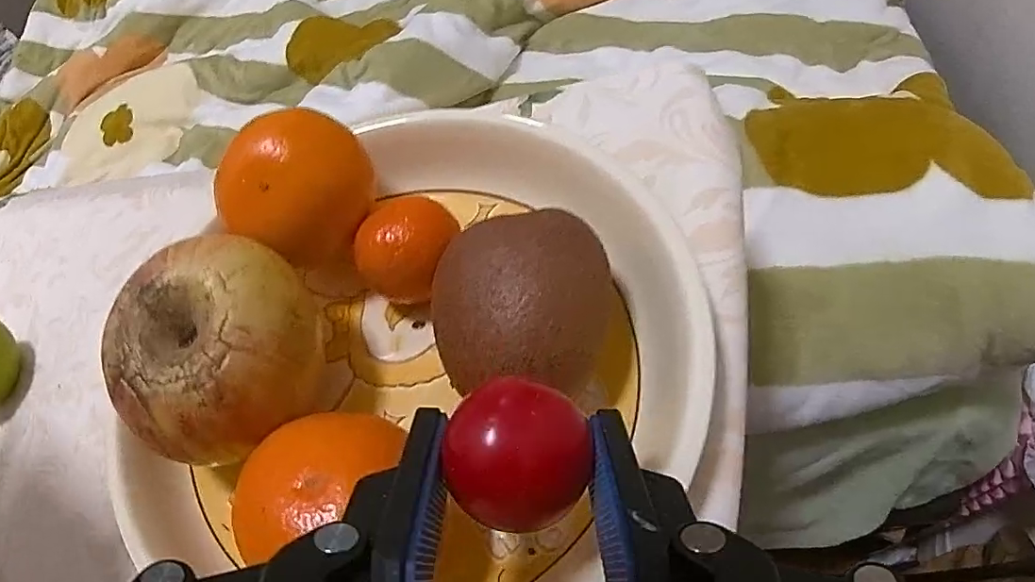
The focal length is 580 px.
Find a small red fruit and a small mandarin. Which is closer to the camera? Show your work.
Small red fruit: at (518, 456), depth ~ 10.0 cm
Small mandarin: at (405, 248), depth ~ 18.2 cm
Comparison: 10.0 < 18.2
Closer: small red fruit
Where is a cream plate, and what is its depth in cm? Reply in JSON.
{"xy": [664, 243], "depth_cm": 16.3}
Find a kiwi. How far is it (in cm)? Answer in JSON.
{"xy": [523, 295], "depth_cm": 15.1}
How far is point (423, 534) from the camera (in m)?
0.083
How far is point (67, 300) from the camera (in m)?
0.254
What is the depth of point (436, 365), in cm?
18.7
